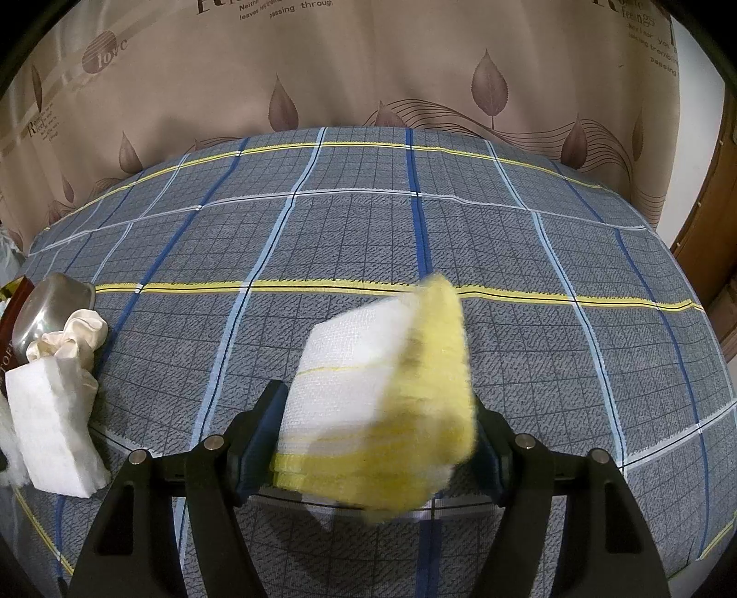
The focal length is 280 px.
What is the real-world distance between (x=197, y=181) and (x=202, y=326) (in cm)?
23.4

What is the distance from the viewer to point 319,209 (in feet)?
0.69

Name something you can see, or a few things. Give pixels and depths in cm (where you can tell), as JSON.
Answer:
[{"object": "leaf-print curtain", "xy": [368, 69], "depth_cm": 24.4}, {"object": "block", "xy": [53, 414]}, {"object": "cloth", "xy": [69, 340]}]

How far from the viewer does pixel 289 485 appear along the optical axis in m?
0.07

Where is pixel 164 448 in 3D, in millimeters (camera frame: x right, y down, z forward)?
(-98, 66, 99)

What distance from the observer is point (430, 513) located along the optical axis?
0.284 feet

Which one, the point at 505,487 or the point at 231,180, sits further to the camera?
the point at 231,180

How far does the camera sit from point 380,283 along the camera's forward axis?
6.26 inches

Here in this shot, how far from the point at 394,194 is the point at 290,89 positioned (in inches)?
8.64

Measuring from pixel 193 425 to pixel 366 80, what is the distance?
1.225 ft

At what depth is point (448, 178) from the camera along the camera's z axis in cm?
24.1

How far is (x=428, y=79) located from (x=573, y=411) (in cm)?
36.5

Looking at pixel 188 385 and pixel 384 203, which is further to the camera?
pixel 384 203

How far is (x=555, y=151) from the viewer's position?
29.5cm

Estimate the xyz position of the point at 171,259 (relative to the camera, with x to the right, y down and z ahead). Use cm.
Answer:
(-15.7, -4.3, 18.5)

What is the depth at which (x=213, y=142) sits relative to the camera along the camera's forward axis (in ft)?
1.02

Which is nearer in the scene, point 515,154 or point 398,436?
point 398,436

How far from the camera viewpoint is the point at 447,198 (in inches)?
8.60
